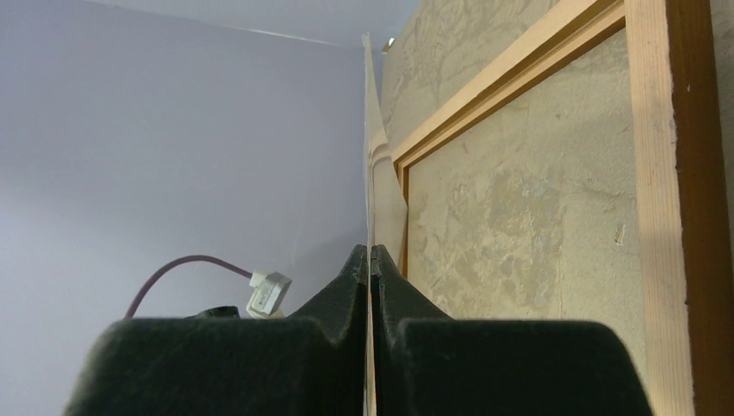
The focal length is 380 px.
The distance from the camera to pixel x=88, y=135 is 21 in.
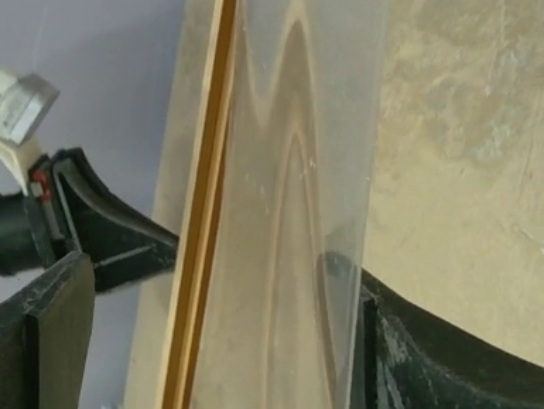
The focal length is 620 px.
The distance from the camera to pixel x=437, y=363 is 3 in.
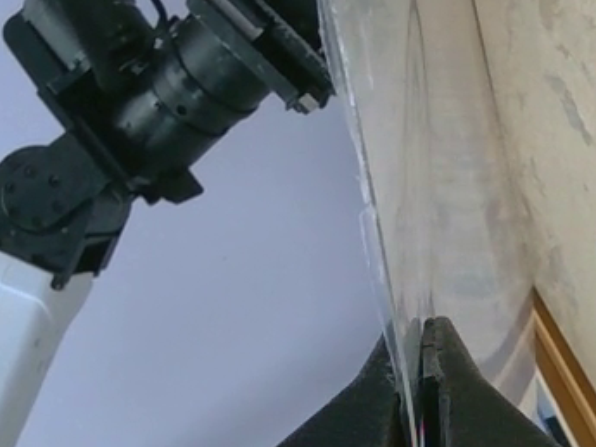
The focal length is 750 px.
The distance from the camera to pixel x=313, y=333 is 28 in.
